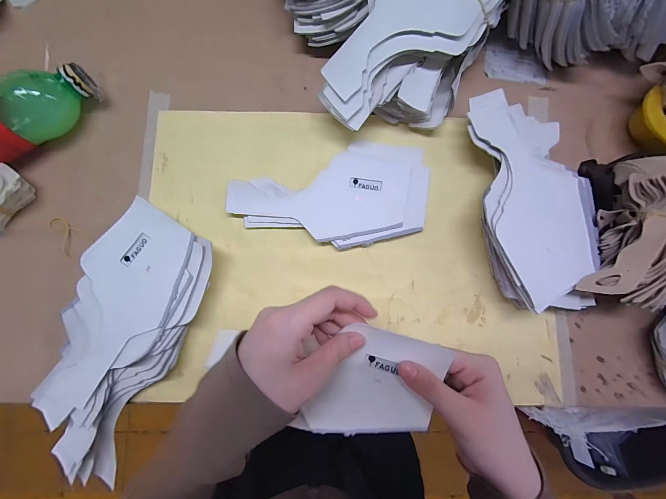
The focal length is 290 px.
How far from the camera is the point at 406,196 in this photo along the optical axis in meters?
0.307

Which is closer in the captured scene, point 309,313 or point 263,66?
point 309,313

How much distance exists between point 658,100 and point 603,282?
0.209 meters

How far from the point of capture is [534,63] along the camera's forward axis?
0.342 metres

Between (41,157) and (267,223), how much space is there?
0.257m

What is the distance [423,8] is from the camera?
0.862 ft

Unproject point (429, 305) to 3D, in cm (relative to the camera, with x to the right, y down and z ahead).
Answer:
(10.5, 6.1, 30.8)

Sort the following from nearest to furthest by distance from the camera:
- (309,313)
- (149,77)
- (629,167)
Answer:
(309,313), (629,167), (149,77)

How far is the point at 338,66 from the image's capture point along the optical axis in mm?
270

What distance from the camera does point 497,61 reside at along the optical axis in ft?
1.126

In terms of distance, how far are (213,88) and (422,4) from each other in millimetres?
238

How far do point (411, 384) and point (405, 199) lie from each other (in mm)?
181

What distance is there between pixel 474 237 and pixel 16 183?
0.477 m

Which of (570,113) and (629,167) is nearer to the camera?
(629,167)

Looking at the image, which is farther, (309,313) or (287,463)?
(287,463)

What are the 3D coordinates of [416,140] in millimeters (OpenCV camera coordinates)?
(96, -125, 328)

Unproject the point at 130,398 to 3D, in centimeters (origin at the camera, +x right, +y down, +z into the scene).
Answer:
(-19.8, 14.6, 27.9)

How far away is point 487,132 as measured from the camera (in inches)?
11.50

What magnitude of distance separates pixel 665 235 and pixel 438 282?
18.7 centimetres

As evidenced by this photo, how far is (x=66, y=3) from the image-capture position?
0.341 metres

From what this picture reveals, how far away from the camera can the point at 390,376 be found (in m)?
0.231

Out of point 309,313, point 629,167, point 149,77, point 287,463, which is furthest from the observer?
point 287,463

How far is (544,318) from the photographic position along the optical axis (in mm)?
306
